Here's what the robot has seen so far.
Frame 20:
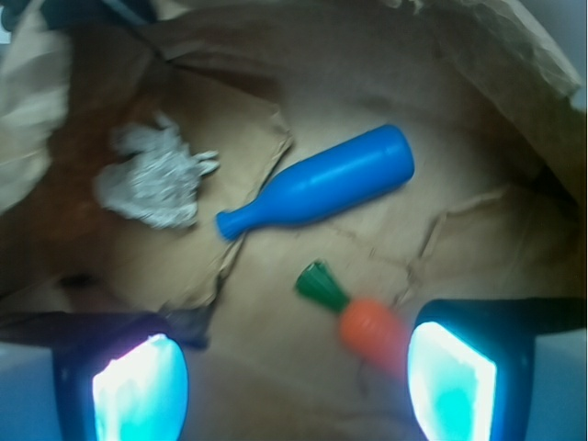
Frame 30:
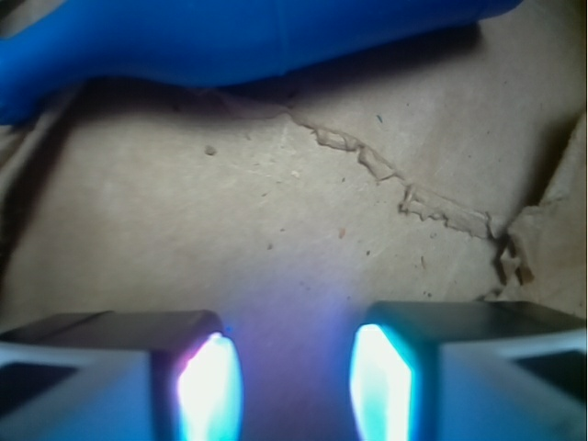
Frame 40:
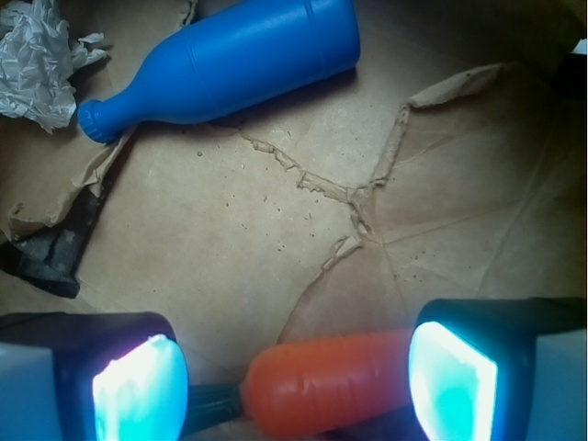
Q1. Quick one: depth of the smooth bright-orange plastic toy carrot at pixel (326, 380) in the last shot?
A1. Roughly 9.2 cm

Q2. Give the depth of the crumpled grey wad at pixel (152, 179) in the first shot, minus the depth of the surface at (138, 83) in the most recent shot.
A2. 5.2 cm

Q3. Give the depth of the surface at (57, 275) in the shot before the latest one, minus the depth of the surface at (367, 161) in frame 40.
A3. -5.3 cm

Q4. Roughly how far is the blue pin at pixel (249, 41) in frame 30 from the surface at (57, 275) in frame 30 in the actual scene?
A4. Roughly 6.2 cm

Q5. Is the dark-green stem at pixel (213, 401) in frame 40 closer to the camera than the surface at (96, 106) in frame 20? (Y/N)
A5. Y

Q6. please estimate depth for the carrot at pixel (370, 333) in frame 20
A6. Roughly 16.0 cm

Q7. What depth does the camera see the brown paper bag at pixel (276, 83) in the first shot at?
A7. Roughly 18.3 cm

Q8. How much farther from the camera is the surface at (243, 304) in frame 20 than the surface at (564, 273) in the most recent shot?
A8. 9.9 cm

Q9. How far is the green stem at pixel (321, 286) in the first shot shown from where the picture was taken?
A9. Roughly 17.3 cm

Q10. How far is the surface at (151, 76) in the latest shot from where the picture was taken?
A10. Roughly 10.5 cm

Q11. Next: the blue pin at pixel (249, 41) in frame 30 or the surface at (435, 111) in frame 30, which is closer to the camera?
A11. The blue pin at pixel (249, 41) in frame 30

